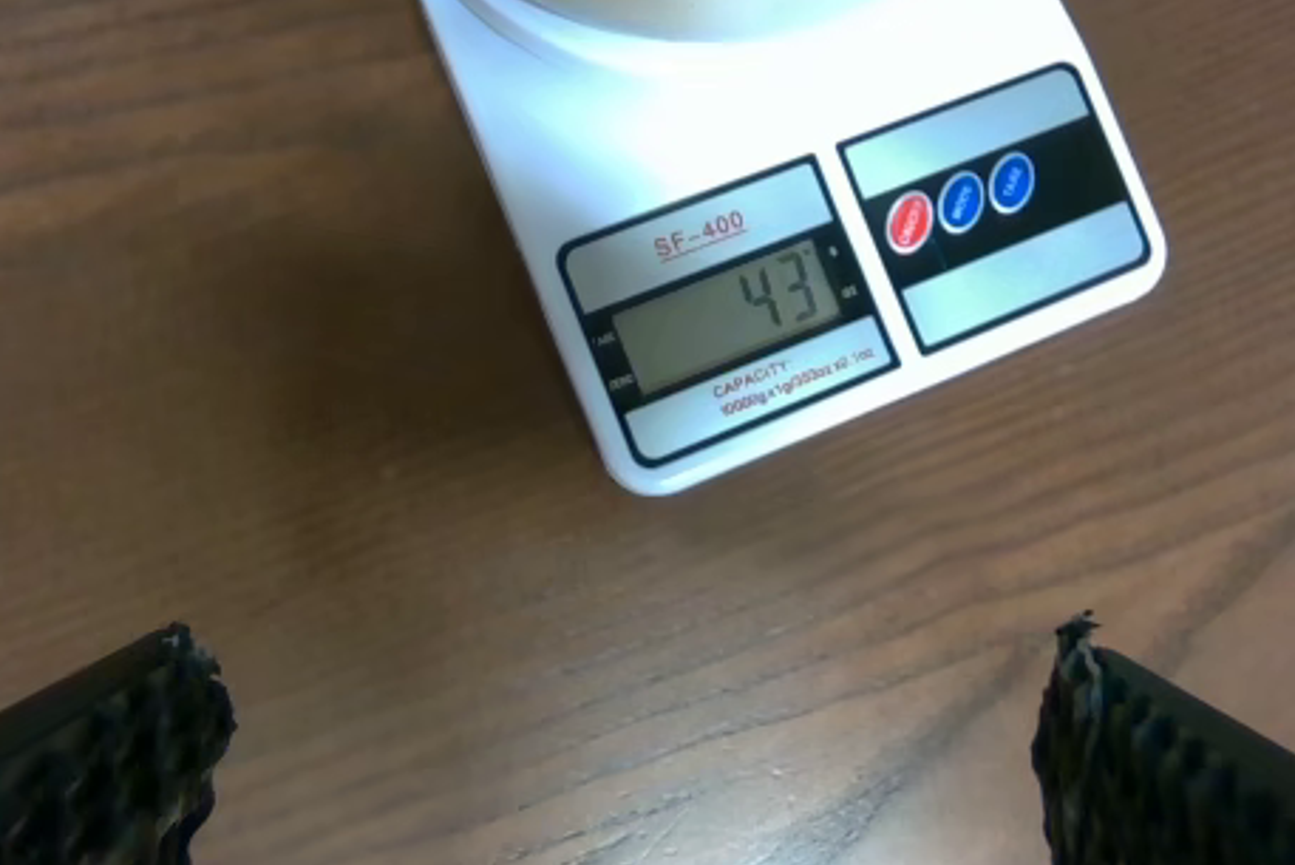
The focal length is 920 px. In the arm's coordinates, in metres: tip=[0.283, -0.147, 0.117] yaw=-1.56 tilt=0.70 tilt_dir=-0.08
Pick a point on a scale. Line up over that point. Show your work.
Scale: at (831, 205)
Going straight down, the gripper lands at: (594, 641)
Offset right in the image ≈ 0.054 m
Offset up in the image ≈ 0.101 m
Image right, in the arm's axes = (cos(yaw), sin(yaw)) = (cos(-1.56), sin(-1.56)) = (0.011, -1.000)
Image up, in the arm's axes = (-sin(yaw), cos(yaw)) = (1.000, 0.011)
Move = offset right × image right + offset up × image up = 0.054 × (0.011, -1.000) + 0.101 × (1.000, 0.011) = (0.102, -0.053) m
Target = tip + move = (0.283, -0.147) + (0.102, -0.053) = (0.385, -0.200) m
Distance to move = √(0.102² + (-0.053)²) = 0.115 m
Lined up already (within 0.02 m)? 0.115 ≥ 0.02, so no
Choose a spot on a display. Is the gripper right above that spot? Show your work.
Display: at (760, 302)
Going straight down, the gripper lands at: (594, 641)
Offset right in the image ≈ 0.037 m
Offset up in the image ≈ 0.078 m
Image right, in the arm's axes = (cos(yaw), sin(yaw)) = (cos(-1.56), sin(-1.56)) = (0.011, -1.000)
Image up, in the arm's axes = (-sin(yaw), cos(yaw)) = (1.000, 0.011)
Move = offset right × image right + offset up × image up = 0.037 × (0.011, -1.000) + 0.078 × (1.000, 0.011) = (0.078, -0.036) m
Target = tip + move = (0.283, -0.147) + (0.078, -0.036) = (0.361, -0.183) m
Distance to move = √(0.078² + (-0.036)²) = 0.086 m
Lined up (within 0.02 m)? 0.086 ≥ 0.02, so no
